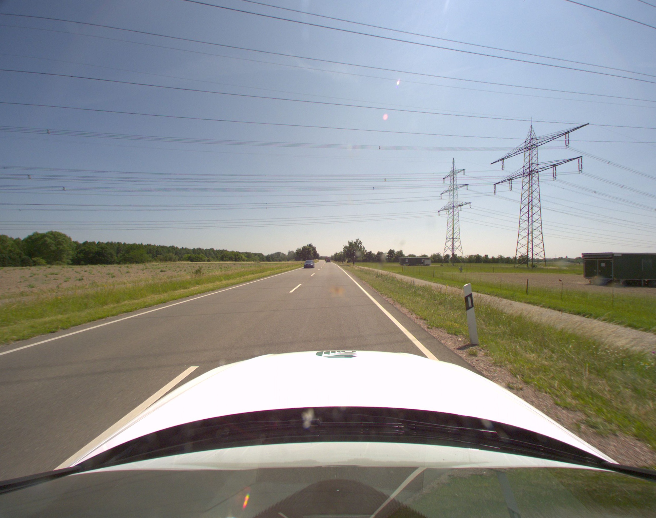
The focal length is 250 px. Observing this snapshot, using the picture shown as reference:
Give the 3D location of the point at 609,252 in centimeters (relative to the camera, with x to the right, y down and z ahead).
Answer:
(2896, -51, 2566)

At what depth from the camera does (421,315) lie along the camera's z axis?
6.47 m

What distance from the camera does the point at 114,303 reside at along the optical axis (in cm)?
894

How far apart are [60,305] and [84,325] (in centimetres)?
237

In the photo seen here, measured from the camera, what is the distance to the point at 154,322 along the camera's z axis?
616 cm

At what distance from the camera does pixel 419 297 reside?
9.87 meters

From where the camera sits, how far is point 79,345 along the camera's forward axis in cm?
453

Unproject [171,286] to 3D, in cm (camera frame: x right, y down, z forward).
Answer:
(-806, 144, 1231)

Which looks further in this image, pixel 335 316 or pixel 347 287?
pixel 347 287

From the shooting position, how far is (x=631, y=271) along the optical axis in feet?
83.2

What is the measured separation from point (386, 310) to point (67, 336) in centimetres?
742

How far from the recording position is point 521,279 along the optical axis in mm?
32377

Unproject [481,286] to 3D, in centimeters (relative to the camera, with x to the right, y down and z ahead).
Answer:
(1314, 254, 2170)

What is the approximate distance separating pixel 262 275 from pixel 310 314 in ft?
57.4

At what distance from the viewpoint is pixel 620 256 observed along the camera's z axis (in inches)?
997

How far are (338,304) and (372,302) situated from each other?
1.25 meters

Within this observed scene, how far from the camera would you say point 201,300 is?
31.2 ft

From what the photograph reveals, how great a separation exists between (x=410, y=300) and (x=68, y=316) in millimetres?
10546

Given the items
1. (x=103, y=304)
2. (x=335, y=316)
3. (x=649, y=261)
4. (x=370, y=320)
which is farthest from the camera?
(x=649, y=261)

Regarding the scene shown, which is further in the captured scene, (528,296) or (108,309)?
(528,296)

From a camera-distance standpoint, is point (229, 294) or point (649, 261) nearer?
point (229, 294)

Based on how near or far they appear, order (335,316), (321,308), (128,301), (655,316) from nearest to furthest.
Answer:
(335,316) → (321,308) → (128,301) → (655,316)

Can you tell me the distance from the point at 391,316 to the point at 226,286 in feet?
36.7
